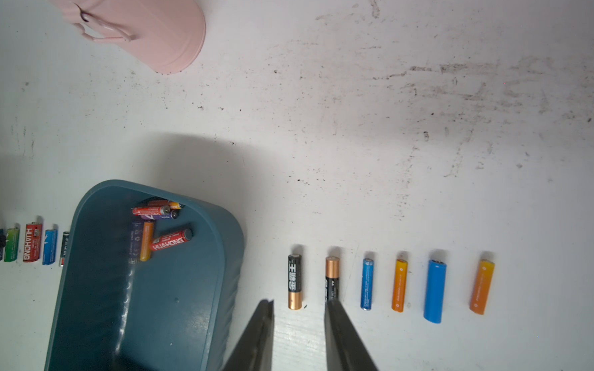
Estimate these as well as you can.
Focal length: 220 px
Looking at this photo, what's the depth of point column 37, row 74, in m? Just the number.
0.307
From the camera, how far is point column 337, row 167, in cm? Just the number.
23.1
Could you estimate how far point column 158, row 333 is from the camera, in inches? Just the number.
10.2
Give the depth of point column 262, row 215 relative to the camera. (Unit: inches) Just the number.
9.6
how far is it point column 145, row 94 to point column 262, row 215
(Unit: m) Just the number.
0.205
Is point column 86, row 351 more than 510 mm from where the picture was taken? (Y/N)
N
